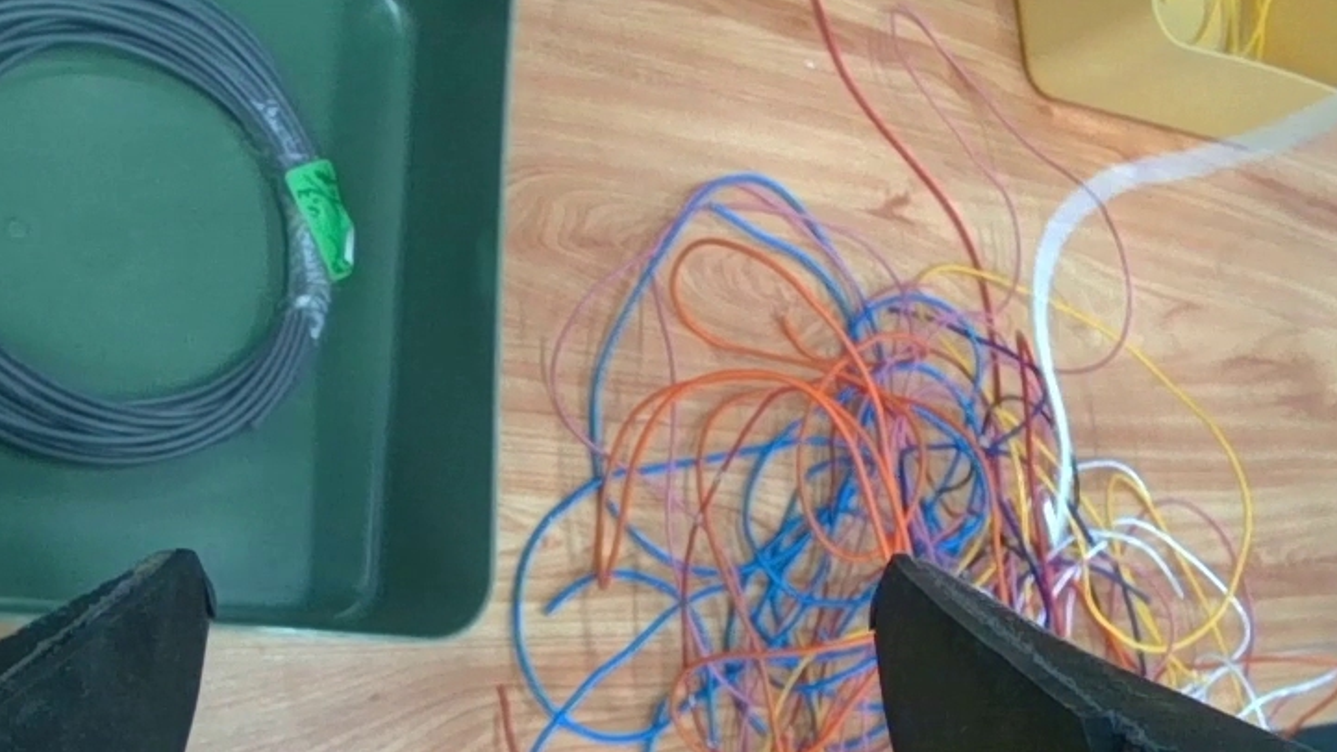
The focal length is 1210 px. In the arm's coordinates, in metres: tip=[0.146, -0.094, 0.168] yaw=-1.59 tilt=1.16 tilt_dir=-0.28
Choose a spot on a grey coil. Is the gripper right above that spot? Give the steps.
Grey coil: at (15, 0)
Going straight down, the gripper lands at: (190, 638)
Error right in the picture ≈ -0.055 m
Error up in the picture ≈ 0.146 m
Picture right, in the arm's axes = (cos(yaw), sin(yaw)) = (cos(-1.59), sin(-1.59)) = (-0.019, -1.000)
Picture up, in the arm's axes = (-sin(yaw), cos(yaw)) = (1.000, -0.019)
Move = error right · picture right + error up · picture up = -0.055 · (-0.019, -1.000) + 0.146 · (1.000, -0.019) = (0.147, 0.052) m
Target = tip + move = (0.146, -0.094) + (0.147, 0.052) = (0.293, -0.042) m
Length of the move = √(0.147² + 0.052²) = 0.156 m
Lined up (within 0.02 m)? 0.156 ≥ 0.02, so no
